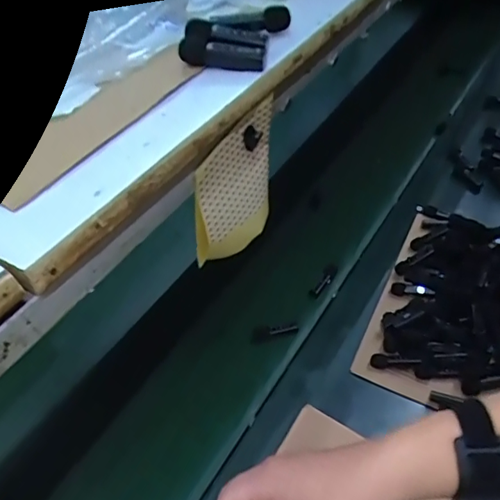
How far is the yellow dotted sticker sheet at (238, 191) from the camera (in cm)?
40.1
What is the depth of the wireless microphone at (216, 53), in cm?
36.6
